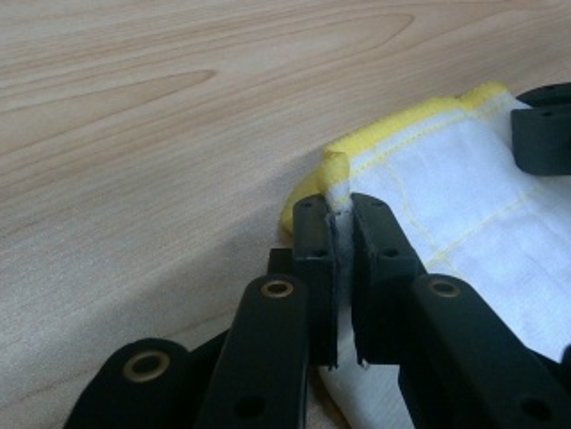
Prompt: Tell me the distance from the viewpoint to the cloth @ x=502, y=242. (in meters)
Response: Approx. 0.105 m.

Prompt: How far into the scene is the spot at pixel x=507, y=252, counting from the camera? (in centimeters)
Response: Approx. 10.3 cm.

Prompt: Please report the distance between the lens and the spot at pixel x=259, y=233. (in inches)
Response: Approx. 4.4 in.

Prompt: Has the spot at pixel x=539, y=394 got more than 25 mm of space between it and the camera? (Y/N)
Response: Y.

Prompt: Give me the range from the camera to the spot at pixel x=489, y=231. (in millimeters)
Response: Approx. 106 mm.

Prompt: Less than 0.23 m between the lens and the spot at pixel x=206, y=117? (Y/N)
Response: Y.

